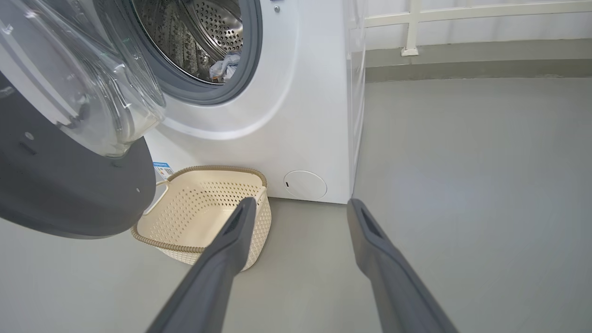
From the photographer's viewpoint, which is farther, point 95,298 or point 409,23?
point 409,23

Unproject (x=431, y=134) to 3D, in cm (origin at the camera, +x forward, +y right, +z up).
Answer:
(73.3, 43.2, 10.1)

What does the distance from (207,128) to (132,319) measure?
0.42 meters

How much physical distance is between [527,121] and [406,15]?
24.01 inches

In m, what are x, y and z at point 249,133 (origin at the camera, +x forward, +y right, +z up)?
(0.478, -0.097, 0.068)

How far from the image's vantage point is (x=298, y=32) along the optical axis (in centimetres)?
32.8

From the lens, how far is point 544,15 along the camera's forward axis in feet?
2.95

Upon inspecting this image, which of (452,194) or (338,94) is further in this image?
(452,194)

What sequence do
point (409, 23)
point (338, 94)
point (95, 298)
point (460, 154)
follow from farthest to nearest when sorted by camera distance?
point (409, 23)
point (460, 154)
point (95, 298)
point (338, 94)

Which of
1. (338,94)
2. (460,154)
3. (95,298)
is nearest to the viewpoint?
(338,94)

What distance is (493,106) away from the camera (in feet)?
2.61

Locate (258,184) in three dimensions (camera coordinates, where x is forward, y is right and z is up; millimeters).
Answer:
(552, -89, -44)

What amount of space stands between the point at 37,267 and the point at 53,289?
0.14 meters

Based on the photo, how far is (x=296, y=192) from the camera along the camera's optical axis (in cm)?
57.1

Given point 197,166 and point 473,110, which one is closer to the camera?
point 197,166

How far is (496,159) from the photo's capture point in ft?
1.97

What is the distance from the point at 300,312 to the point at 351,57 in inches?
17.22

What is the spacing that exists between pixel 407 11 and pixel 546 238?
955 millimetres

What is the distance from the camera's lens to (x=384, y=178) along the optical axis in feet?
2.05

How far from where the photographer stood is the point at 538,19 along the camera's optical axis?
0.92 m

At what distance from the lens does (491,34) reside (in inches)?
39.50

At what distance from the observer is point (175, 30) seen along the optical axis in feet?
2.00

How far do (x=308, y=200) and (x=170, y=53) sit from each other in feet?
1.71
